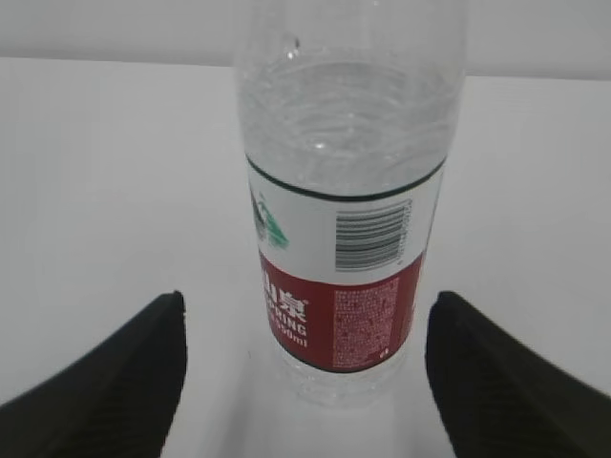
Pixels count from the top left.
How much farther the spot at pixel (164, 278) is than the spot at pixel (389, 279) from the camera: 0.113 m.
The camera depth at the spot at pixel (445, 76) is 0.447 m.
Depth-wise, of the spot at pixel (355, 336) and the spot at pixel (231, 414), the nearer is the spot at pixel (355, 336).
The range from the camera to the spot at pixel (401, 313) is 0.171 m.
The distance of the spot at pixel (355, 336) from the spot at pixel (262, 310) is about 0.089 m.
The spot at pixel (262, 310) is at a depth of 0.246 m.
